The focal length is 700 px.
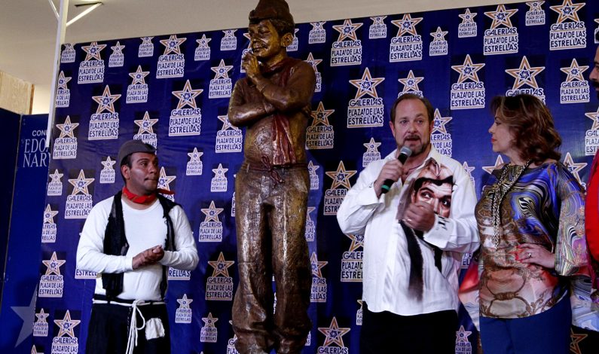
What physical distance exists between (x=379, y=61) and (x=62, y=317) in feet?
9.60

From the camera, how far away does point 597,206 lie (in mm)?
2211

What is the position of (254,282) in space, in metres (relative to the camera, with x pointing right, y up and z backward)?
(-0.24, -0.55, -3.63)

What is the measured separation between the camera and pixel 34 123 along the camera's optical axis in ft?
22.3

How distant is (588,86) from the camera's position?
14.1 feet

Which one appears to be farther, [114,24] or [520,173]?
[114,24]

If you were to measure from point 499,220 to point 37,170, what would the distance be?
491cm

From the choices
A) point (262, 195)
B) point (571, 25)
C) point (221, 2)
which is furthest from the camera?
point (221, 2)

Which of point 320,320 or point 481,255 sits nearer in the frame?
point 481,255

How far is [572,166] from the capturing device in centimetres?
427

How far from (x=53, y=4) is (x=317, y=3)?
2.43 metres

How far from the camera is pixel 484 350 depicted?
285cm

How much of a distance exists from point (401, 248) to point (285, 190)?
0.78 meters

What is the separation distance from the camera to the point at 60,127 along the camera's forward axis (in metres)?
5.39

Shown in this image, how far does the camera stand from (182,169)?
5051mm

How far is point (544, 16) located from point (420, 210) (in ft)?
6.81

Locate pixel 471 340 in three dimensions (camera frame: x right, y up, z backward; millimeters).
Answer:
(1044, -996, -4230)

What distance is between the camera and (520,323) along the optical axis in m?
2.72

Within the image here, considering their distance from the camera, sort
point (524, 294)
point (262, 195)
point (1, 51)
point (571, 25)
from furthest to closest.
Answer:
1. point (1, 51)
2. point (571, 25)
3. point (262, 195)
4. point (524, 294)

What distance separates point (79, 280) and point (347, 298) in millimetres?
2009

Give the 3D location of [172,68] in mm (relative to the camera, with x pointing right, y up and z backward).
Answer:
(-947, 809, -5207)

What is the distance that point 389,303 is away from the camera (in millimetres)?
3129
